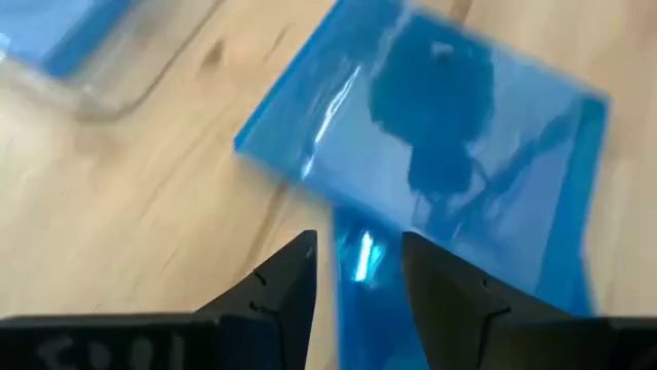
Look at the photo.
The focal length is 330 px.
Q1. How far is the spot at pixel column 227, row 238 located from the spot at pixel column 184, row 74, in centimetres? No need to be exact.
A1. 10 centimetres

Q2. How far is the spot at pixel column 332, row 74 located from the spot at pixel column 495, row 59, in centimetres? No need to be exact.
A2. 10 centimetres

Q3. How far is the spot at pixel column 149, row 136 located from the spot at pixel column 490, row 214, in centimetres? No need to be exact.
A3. 19 centimetres

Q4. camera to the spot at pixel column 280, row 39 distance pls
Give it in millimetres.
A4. 205 millimetres

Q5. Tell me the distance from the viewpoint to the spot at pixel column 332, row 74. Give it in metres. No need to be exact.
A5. 0.20 metres

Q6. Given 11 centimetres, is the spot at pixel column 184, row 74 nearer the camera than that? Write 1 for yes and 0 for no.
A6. 0

